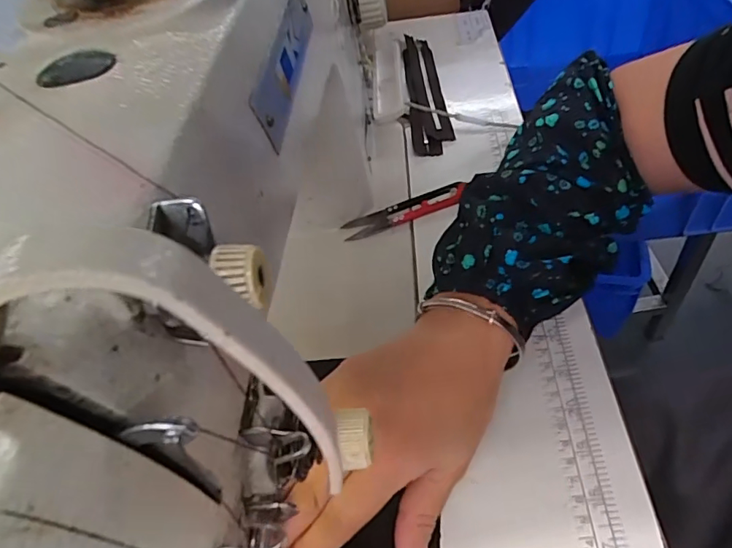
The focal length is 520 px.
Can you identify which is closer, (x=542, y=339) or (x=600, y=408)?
(x=600, y=408)

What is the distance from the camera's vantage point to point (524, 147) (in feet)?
1.151

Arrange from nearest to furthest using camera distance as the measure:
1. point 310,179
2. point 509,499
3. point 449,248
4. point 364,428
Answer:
point 364,428, point 509,499, point 449,248, point 310,179

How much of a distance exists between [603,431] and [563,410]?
0.024m

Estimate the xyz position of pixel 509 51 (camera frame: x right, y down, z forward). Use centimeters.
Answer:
(25.5, -39.4, 89.6)

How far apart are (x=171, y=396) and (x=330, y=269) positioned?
0.282m

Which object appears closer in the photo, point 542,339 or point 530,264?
point 530,264

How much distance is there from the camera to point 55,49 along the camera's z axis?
16.8 cm

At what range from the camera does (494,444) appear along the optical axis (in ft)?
0.956

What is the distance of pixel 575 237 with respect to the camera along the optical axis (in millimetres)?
301

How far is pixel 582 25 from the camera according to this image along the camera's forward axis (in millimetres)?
933

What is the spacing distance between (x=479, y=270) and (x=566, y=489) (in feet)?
0.416

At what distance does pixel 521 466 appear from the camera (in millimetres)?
281

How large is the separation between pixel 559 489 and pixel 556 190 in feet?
0.567

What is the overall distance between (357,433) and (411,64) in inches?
18.64

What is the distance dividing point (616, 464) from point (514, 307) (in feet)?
0.333

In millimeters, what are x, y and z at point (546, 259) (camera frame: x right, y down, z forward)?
(102, -8, 283)

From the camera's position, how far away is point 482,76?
0.553 metres

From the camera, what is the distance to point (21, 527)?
0.280 feet

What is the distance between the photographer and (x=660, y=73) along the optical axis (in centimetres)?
33.7

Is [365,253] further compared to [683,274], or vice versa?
[683,274]

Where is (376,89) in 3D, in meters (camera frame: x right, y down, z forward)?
(0.009, -0.146, 0.410)

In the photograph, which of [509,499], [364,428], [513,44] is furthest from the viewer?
[513,44]
